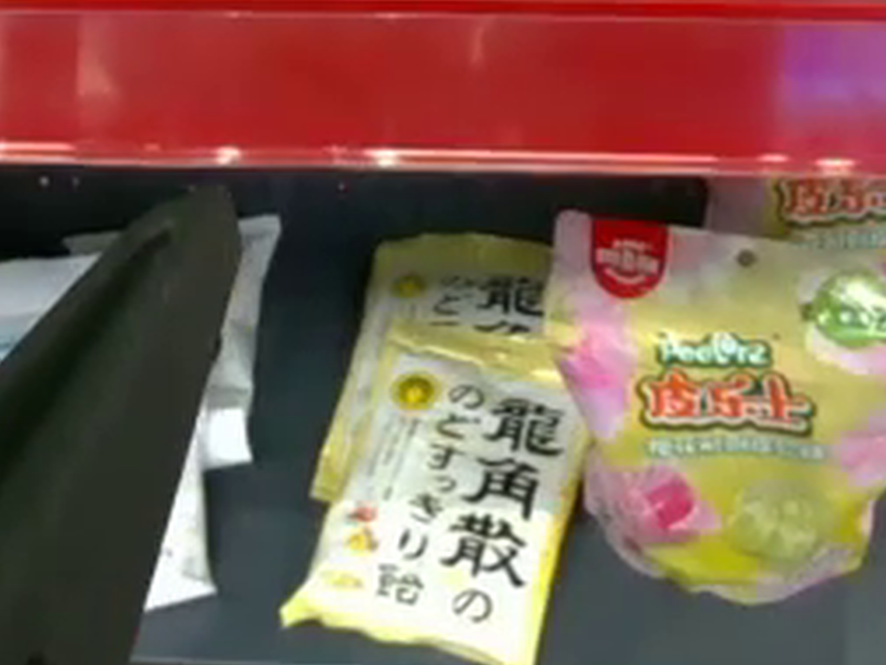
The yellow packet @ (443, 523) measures 11.8 centimetres across.
